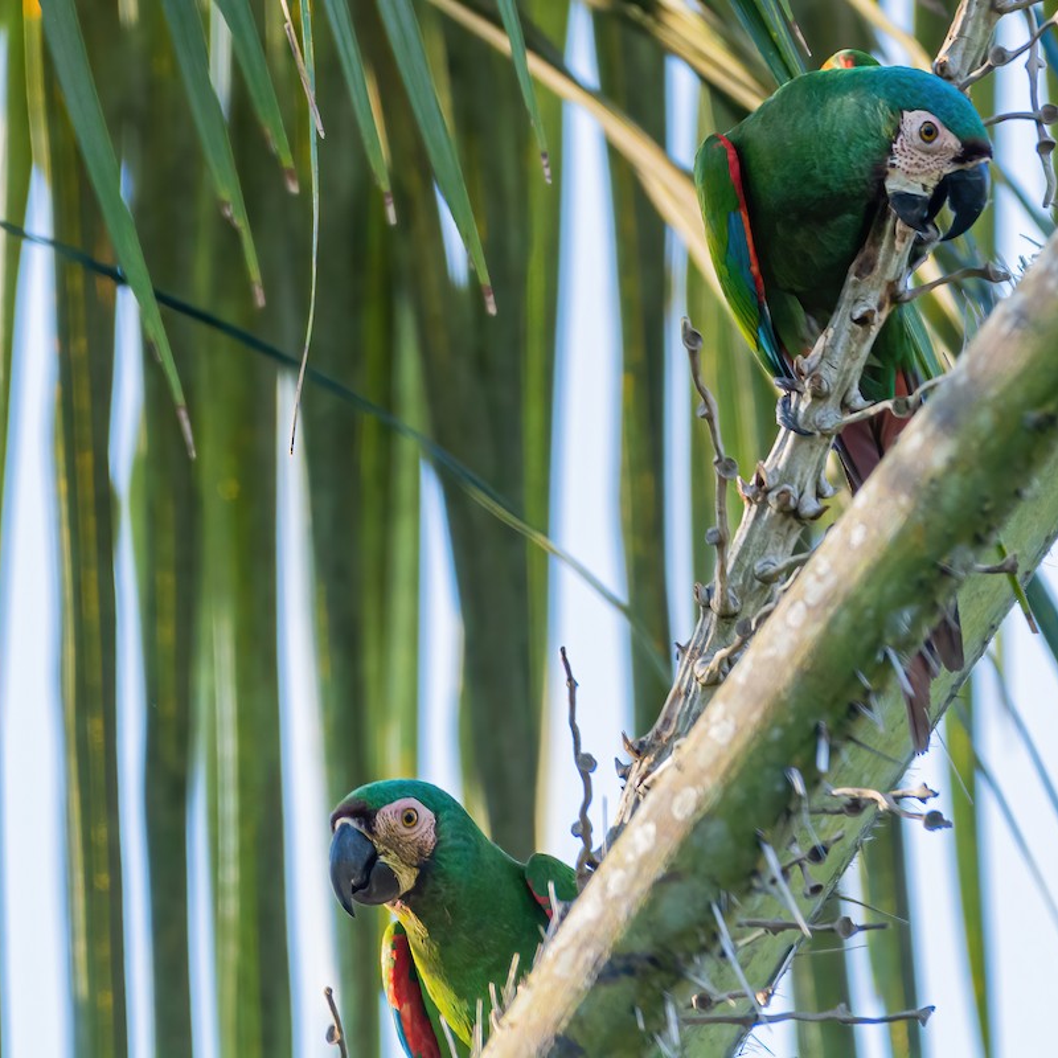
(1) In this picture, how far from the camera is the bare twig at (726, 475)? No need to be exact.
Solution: 131 centimetres
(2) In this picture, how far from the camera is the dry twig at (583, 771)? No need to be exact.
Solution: 129 centimetres
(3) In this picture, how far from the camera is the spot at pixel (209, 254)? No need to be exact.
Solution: 185 centimetres
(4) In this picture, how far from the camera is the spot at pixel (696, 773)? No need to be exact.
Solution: 109 centimetres
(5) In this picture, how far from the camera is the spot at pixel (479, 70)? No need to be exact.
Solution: 193 centimetres
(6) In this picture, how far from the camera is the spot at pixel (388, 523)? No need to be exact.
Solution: 190 centimetres
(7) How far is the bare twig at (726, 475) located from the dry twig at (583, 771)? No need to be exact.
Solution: 18 centimetres
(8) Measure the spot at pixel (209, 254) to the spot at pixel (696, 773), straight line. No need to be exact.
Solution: 90 centimetres
